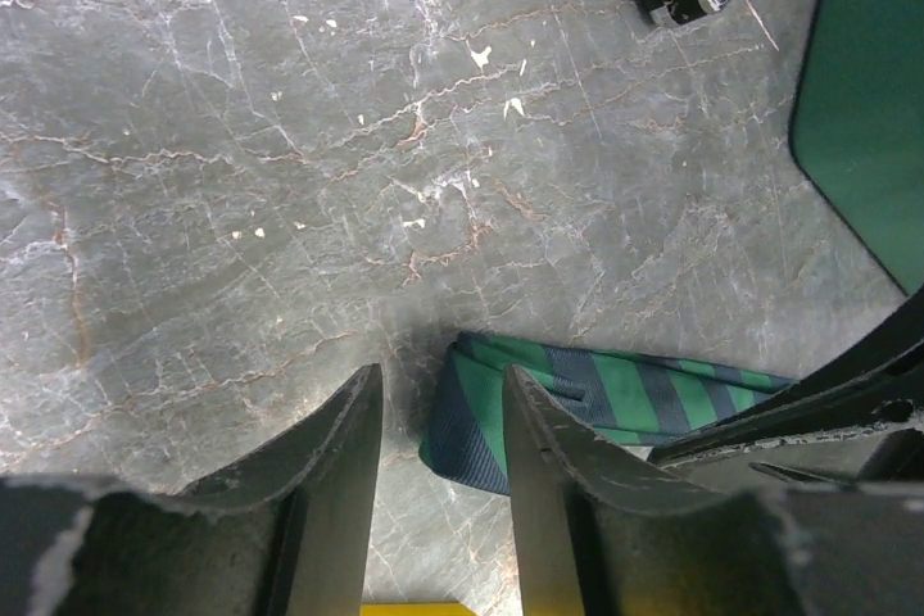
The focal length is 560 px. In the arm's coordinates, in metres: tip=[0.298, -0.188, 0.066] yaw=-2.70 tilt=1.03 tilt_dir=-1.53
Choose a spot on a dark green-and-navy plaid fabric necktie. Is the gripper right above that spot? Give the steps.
Dark green-and-navy plaid fabric necktie: at (646, 398)
Spot straight below the gripper: (354, 366)
Offset right in the picture ≈ 0.147 m
Offset up in the picture ≈ -0.022 m
Picture right, in the arm's axes = (cos(yaw), sin(yaw)) = (cos(-2.70), sin(-2.70)) = (-0.904, -0.427)
Picture up, in the arm's axes = (-sin(yaw), cos(yaw)) = (0.427, -0.904)
Move = offset right × picture right + offset up × picture up = 0.147 × (-0.904, -0.427) + (-0.022) × (0.427, -0.904) = (-0.142, -0.043) m
New position = tip + move = (0.298, -0.188) + (-0.142, -0.043) = (0.156, -0.231) m
Distance to move = √((-0.142)² + (-0.043)²) = 0.148 m
Lined up (within 0.02 m)? 0.148 ≥ 0.02, so no
